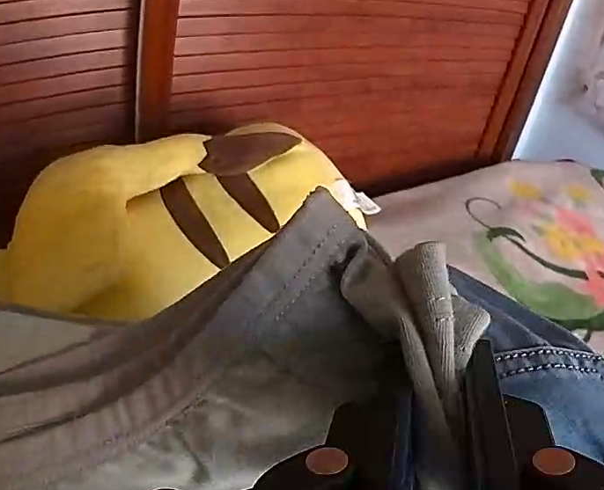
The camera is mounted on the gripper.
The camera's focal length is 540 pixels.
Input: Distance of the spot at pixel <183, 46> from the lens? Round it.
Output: 26 inches
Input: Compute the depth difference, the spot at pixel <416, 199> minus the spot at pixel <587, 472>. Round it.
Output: 31 inches
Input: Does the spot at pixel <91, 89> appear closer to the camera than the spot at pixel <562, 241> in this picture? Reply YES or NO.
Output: YES
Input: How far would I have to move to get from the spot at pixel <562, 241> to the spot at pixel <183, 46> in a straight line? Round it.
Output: 26 inches
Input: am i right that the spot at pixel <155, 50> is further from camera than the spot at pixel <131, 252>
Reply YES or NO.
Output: YES
